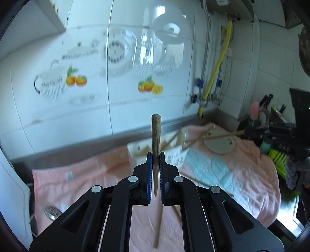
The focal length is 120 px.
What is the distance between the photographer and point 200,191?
70 millimetres

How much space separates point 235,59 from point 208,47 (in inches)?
11.17

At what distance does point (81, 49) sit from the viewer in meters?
0.221

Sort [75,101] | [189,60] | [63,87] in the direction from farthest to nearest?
[189,60] > [75,101] > [63,87]

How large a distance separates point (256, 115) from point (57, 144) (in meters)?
0.899

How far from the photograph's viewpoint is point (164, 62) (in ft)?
1.220

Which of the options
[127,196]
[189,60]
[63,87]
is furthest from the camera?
[189,60]

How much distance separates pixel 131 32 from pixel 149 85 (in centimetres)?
19.1

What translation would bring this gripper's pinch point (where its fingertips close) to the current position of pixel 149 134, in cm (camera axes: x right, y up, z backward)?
(-2.8, -0.2, -33.0)

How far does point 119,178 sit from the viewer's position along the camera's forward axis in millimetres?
371

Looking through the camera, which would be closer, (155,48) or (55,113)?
(55,113)

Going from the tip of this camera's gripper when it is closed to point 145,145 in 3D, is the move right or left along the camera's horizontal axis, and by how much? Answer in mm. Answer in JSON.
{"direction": "left", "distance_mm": 32}

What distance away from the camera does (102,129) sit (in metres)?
0.373

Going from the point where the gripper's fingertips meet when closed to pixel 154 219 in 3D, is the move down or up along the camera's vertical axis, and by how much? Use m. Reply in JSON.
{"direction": "down", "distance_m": 0.228}

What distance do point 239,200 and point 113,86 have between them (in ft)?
1.894

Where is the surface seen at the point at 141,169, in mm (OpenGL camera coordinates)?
(-13, -36, -93)

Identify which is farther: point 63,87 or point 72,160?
point 72,160

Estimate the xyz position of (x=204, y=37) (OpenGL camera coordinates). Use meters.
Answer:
(0.214, 0.391, -0.396)

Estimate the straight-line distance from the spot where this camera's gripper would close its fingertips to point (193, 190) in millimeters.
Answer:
69

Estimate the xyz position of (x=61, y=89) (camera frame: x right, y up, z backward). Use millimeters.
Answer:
(-259, 99, -240)

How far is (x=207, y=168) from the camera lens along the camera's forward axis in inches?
17.02

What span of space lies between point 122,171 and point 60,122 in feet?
0.897

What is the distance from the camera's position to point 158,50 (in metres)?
0.339

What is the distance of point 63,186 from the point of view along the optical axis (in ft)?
0.919

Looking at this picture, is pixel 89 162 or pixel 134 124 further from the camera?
pixel 134 124

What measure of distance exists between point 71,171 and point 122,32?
481 millimetres

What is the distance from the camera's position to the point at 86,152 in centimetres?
34.7
